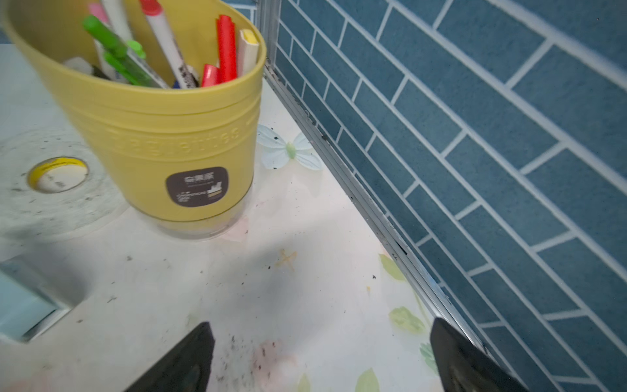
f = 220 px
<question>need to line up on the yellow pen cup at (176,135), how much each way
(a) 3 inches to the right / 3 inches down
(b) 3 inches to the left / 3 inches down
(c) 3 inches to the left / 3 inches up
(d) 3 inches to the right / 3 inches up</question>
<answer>c</answer>
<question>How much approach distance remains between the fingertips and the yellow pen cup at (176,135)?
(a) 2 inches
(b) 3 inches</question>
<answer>a</answer>
